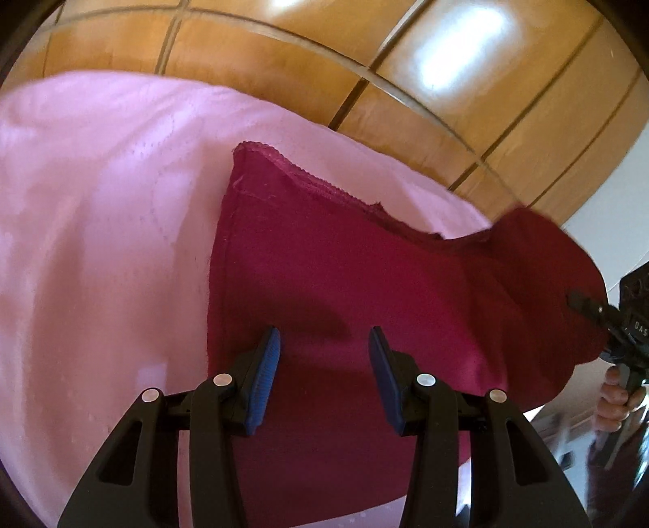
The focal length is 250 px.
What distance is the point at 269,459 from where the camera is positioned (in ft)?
0.28

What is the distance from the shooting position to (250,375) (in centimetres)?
7.6

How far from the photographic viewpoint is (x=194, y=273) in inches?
5.37

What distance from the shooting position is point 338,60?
341 millimetres

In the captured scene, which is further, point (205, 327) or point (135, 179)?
point (135, 179)

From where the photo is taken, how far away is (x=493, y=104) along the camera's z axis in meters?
0.39

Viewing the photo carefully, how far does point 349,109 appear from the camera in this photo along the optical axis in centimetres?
42.6

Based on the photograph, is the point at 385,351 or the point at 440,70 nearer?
the point at 385,351

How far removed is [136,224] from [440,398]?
18.9 centimetres

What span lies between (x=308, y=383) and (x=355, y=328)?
0.04 meters

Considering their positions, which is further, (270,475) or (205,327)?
(205,327)

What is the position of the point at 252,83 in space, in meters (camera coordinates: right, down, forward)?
(-0.139, -0.344, 0.356)

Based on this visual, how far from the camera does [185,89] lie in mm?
249

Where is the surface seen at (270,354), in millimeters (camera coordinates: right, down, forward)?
(-23, 36, 95)

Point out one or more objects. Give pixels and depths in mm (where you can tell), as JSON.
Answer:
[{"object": "pink sheet", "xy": [102, 244]}, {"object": "dark red small garment", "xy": [345, 276], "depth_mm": 164}]

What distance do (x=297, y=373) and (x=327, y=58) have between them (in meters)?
0.49

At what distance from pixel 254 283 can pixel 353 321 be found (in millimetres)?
62

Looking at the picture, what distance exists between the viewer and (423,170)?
55.5cm
